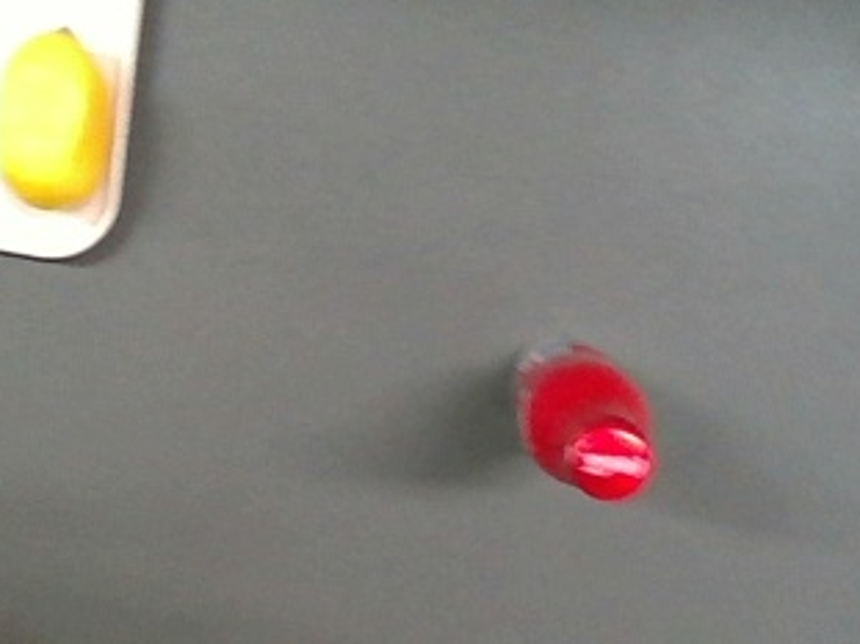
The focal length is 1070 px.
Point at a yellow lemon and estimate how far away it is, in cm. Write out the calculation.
Pixel: (53, 109)
Edges: (53, 31), (53, 208)
Apparent size = 208 − 31 = 177 px
Physical size ≈ 8.0 cm
Depth = focal length × physical size / apparent size = 1070 × 8.0 / 177 = 48.4 cm
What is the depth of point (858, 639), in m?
0.577
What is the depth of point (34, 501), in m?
0.579
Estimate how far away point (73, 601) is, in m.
0.591
